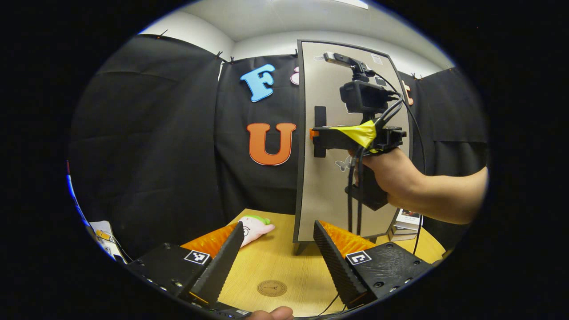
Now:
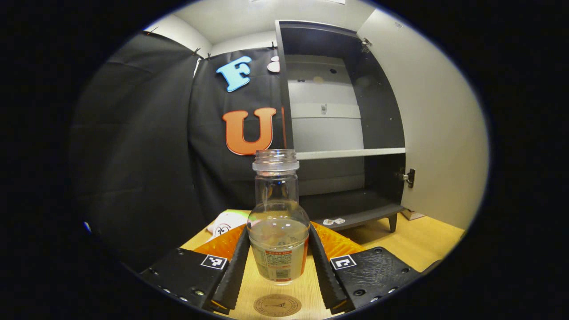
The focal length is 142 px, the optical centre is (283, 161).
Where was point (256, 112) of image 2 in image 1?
[277, 126]
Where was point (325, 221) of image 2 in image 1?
hidden
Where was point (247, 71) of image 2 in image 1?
[270, 81]
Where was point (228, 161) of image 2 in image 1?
[250, 168]
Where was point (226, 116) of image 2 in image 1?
[250, 127]
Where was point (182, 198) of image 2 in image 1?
[207, 196]
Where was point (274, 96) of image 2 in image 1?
[295, 110]
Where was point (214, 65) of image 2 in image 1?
[238, 71]
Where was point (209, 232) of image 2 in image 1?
hidden
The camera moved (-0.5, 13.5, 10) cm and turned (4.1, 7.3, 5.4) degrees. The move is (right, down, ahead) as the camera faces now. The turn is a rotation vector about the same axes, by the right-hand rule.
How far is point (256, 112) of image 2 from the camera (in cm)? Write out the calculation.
Same point in image 1: (277, 126)
Lens distortion: too large to triangulate
Depth ~ 71.6 cm
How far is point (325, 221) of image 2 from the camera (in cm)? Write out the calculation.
Same point in image 1: hidden, so can't triangulate
Depth ~ 31.8 cm
